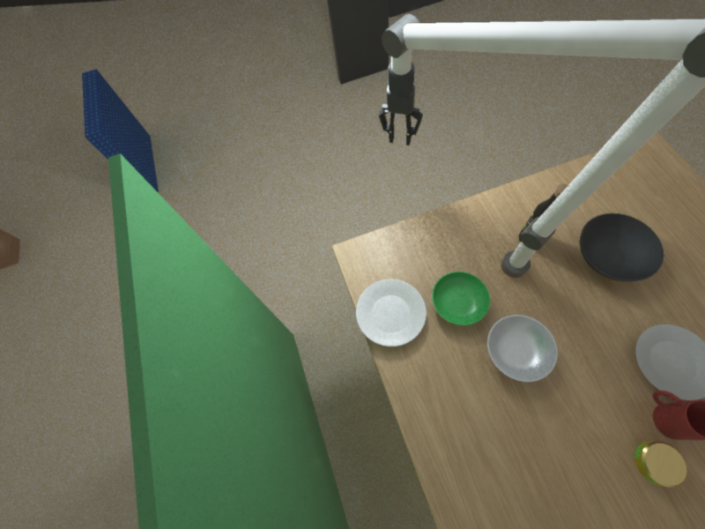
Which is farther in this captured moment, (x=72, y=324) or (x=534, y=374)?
(x=72, y=324)

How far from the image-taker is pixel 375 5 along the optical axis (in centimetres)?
200.9

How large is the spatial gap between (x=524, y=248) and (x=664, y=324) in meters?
0.391

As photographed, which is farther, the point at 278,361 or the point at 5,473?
the point at 5,473

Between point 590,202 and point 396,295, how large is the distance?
62.9 cm

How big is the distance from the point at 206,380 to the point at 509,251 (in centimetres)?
79.8

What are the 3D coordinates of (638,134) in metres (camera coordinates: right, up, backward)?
(0.398, 0.181, -0.525)

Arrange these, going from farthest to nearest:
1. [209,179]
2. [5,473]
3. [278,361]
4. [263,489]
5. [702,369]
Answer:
[209,179] → [5,473] → [278,361] → [702,369] → [263,489]

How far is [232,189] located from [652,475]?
203.7cm

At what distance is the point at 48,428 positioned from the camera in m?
1.654

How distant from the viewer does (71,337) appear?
1.824m

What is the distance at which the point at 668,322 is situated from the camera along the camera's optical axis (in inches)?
36.53

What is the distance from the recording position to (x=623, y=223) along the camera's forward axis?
1.001m

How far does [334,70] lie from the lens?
2.428 meters

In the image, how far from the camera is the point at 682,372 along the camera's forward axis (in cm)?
87.5

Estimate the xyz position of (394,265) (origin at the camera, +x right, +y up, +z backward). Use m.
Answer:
(0.117, -0.004, -1.057)

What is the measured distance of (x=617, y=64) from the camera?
7.308 feet
